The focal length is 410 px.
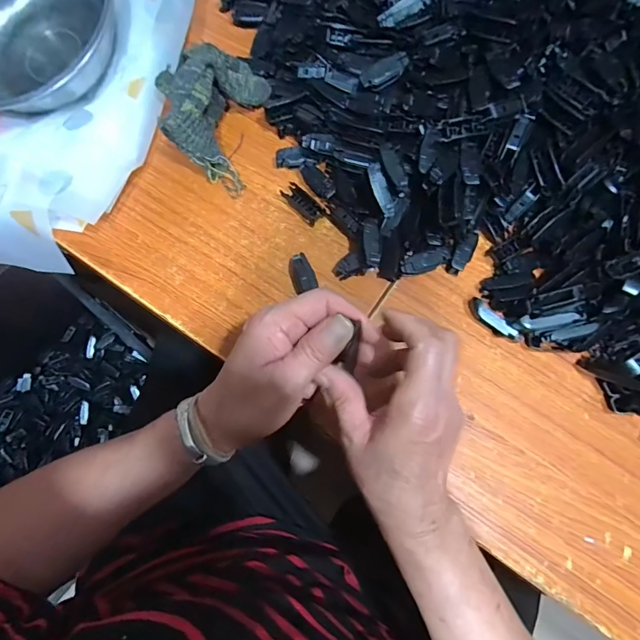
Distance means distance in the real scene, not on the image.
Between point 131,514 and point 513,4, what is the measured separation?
0.554 meters

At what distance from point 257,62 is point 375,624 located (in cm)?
55.8

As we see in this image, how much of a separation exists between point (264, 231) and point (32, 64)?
330 millimetres

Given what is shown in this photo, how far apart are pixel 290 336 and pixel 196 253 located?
18.6 centimetres

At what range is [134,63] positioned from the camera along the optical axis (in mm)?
420

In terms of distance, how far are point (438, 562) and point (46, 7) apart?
637 mm

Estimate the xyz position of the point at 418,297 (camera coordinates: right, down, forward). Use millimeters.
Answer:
(93, -21, 388)

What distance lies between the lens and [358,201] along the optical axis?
396mm

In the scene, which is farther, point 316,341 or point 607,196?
point 607,196

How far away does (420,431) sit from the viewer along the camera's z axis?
9.53 inches

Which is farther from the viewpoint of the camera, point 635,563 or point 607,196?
point 607,196

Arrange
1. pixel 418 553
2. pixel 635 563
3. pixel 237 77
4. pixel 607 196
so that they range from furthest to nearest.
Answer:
1. pixel 237 77
2. pixel 607 196
3. pixel 635 563
4. pixel 418 553

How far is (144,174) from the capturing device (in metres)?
0.419

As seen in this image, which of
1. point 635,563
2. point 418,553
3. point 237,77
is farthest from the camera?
point 237,77

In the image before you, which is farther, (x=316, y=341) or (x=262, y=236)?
(x=262, y=236)

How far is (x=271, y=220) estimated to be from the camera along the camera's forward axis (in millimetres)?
411

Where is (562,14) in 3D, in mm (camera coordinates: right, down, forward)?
(227, -287, 398)

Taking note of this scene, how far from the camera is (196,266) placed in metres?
0.393

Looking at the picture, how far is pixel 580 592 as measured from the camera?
31.7 cm

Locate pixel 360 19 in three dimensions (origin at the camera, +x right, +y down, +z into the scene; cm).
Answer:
(4.1, -30.6, 42.5)

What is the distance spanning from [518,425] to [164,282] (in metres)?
0.347

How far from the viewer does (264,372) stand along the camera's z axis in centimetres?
24.5

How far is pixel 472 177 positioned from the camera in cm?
35.2
